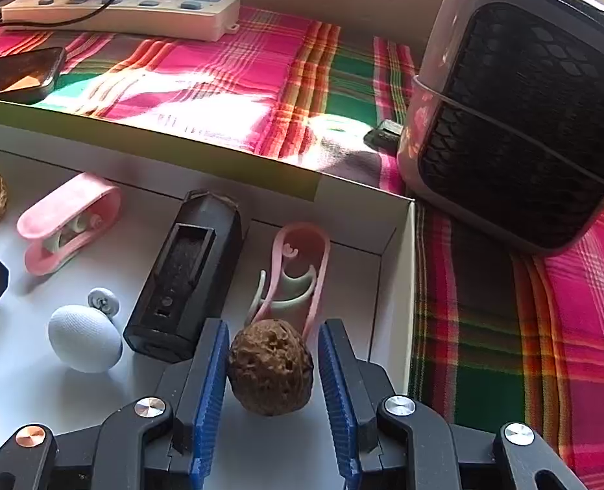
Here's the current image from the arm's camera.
Question: Please report the distance between the lens and the brown walnut located at 271,370. I need it in centimetres. Leave out the unit.
Answer: 10

Question: How far is the pink-green clip located at 296,275 located from pixel 531,45 in centimetres? Leave out the unit.
Answer: 13

Question: Where along the depth axis is pixel 39,46, counting from the camera in centimetres? Leave out the unit.
Answer: 27

Question: How far is the brown walnut located at 271,370 to pixel 518,171 in centimetres? Leave out the unit.
Answer: 14

Question: Pixel 76,284: more than 30 centimetres from the lens or not?
Answer: Nope

Question: Say the depth of the pink-green clip located at 296,275. I need it in centimetres. Leave out the unit.
Answer: 14

Question: How far off is pixel 518,171 from whoever took this picture in centimetres? Leave out the unit.
Answer: 16

